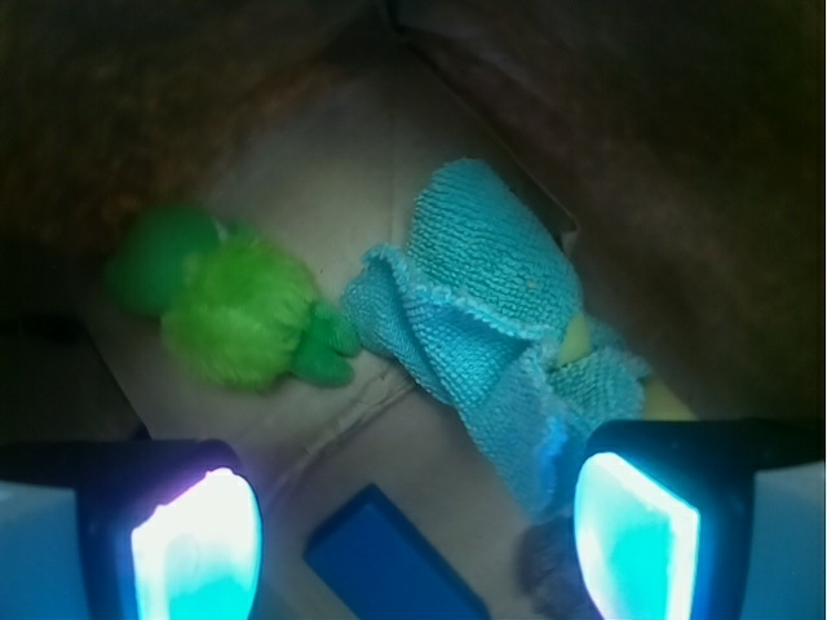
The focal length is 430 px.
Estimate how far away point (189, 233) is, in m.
0.125
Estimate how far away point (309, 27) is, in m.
0.124
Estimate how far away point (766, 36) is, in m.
0.069
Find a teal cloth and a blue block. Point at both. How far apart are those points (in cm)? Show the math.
Teal cloth: pixel (472, 306), depth ≈ 9.0 cm
Blue block: pixel (368, 554), depth ≈ 13.5 cm
Difference in the image plane ≈ 8.3 cm
Depth difference = 13.5 - 9.0 = 4.5 cm
Straight-line distance = √(difference in the image plane² + depth difference²) = √(8.3² + 4.5²) = 9.4 cm
